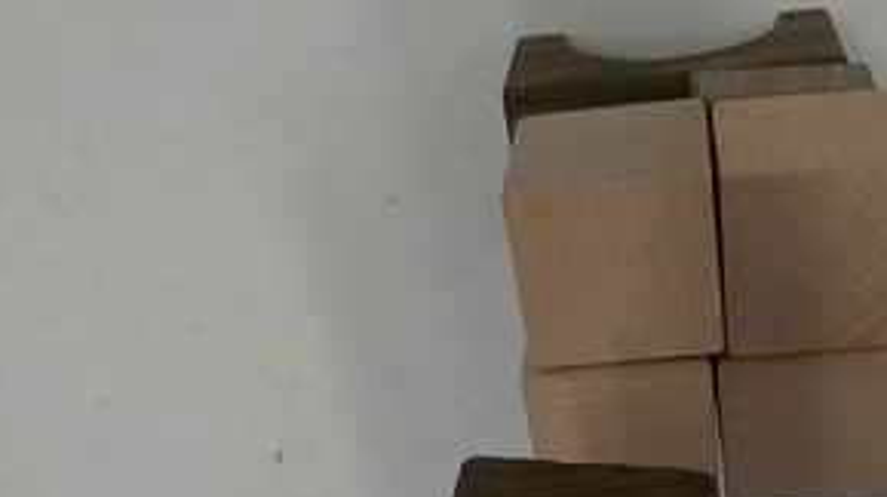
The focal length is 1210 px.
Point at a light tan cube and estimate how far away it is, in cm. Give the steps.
Pixel: (612, 213)
Endpoints: (600, 110), (623, 361)
Size in the image = sqrt((623 - 600)^2 + (361 - 110)^2) = 252 px
Actual size: about 3.9 cm
Depth = focal length * actual size / size in the image = 1210 * 3.9 / 252 = 18.7 cm
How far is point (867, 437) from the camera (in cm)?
19.3
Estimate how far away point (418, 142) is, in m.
0.24
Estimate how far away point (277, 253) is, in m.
0.26
